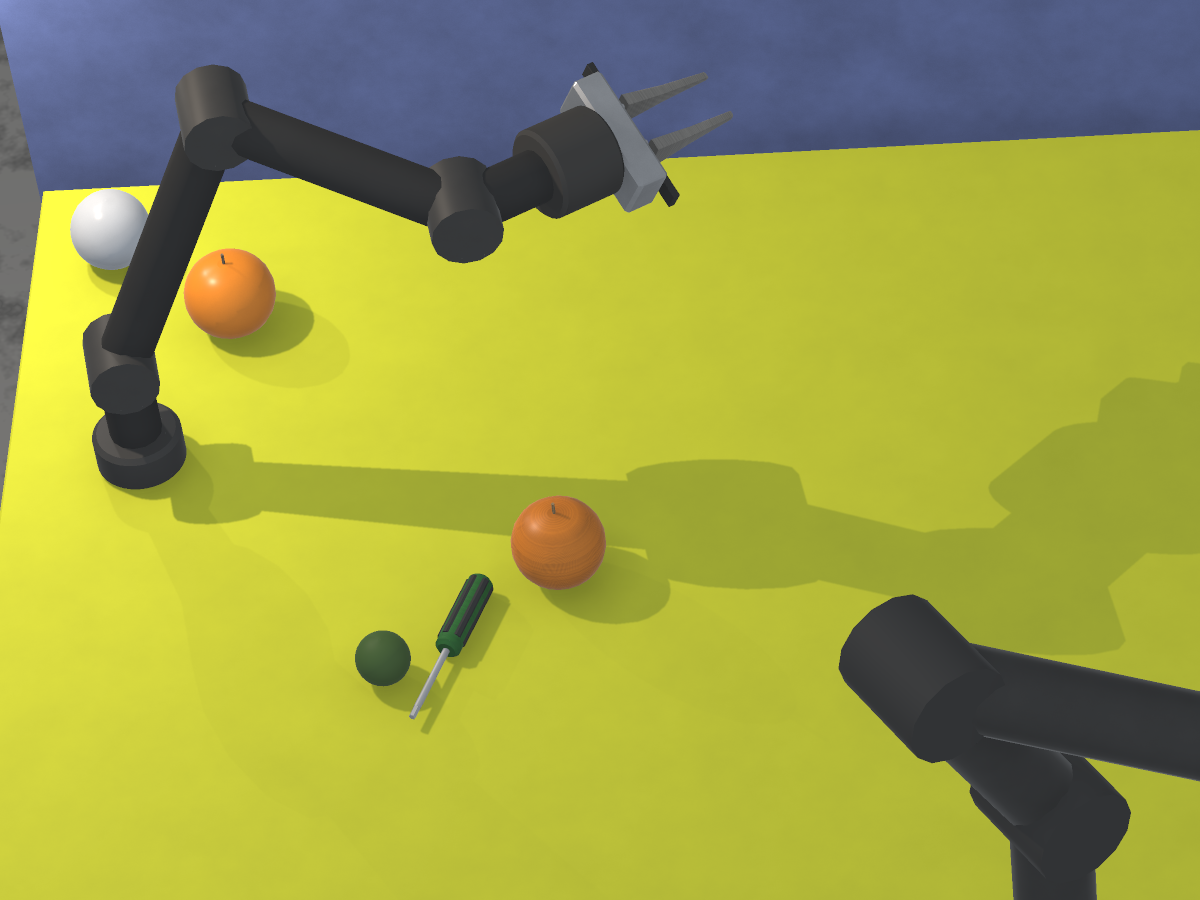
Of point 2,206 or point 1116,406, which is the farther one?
point 2,206

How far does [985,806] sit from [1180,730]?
0.21 meters

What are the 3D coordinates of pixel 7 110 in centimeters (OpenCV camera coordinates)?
(-63.8, -36.6, 589.9)

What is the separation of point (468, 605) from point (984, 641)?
1.306 feet

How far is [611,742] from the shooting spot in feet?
13.57

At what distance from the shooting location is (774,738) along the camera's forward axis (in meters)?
4.12

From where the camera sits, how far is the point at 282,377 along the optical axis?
444.0 centimetres

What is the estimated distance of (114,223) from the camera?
4499mm

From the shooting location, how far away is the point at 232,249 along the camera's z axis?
445.7 centimetres

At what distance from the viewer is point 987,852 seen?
4029 mm

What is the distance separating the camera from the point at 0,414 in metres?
5.58

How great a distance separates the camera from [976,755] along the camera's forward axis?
12.037ft

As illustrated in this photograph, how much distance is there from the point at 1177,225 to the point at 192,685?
899mm

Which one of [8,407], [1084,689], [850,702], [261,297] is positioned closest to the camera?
[1084,689]

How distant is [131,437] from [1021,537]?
2.326ft

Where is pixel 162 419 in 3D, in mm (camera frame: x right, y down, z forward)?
(-349, -24, 4371)

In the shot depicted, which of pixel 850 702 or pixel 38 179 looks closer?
pixel 850 702

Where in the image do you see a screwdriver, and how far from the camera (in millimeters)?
(458, 627), 4205 millimeters
